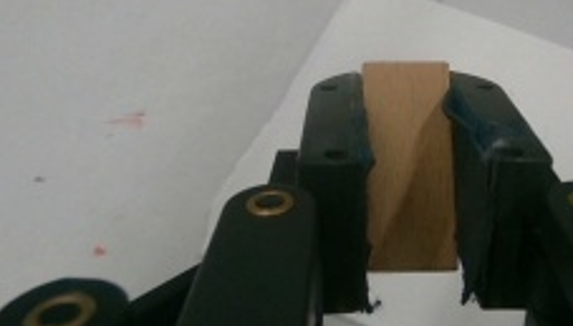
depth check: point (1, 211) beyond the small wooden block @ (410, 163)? yes
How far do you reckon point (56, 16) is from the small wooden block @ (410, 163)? 15.7 centimetres
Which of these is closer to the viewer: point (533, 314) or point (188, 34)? point (533, 314)
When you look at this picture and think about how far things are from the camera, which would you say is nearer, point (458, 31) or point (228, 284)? point (228, 284)
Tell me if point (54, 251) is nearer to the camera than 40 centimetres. yes
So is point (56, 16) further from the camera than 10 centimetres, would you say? yes
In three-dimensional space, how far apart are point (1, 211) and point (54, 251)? 2.3 centimetres
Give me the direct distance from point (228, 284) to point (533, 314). 4.8 centimetres
